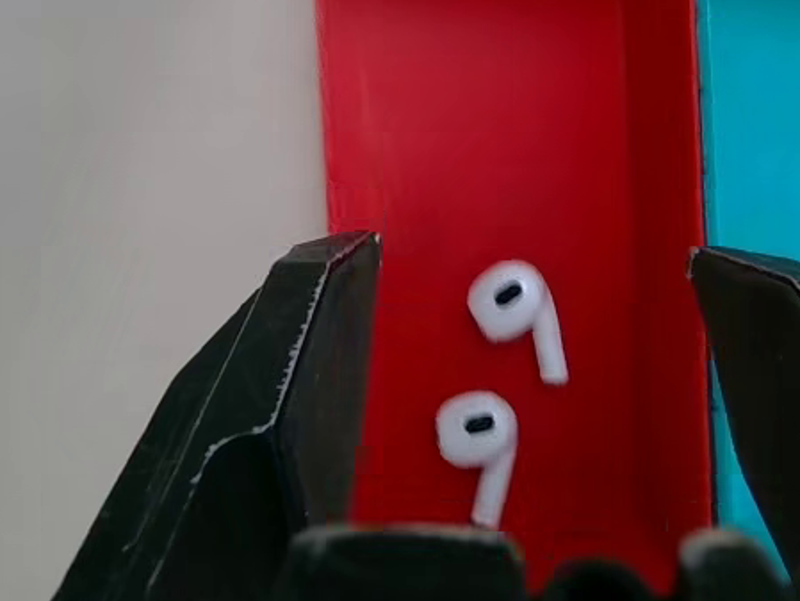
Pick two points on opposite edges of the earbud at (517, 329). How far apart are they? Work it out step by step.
Actual size ≈ 1.7 cm
Edge pixels: (494, 341), (555, 311)
Size in pixels = √((555 - 494)² + (341 - 311)²) = 68 px
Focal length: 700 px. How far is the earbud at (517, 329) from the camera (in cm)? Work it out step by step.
Distance from the camera = focal length · actual size / size in pixels = 700 · 1.7 / 68 = 17.5 cm
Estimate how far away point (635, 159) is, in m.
0.189
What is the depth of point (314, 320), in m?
0.070
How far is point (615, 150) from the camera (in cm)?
19.0
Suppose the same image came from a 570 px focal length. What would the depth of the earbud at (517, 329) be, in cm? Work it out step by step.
Distance from the camera = focal length · actual size / size in pixels = 570 · 1.7 / 68 = 14.2 cm
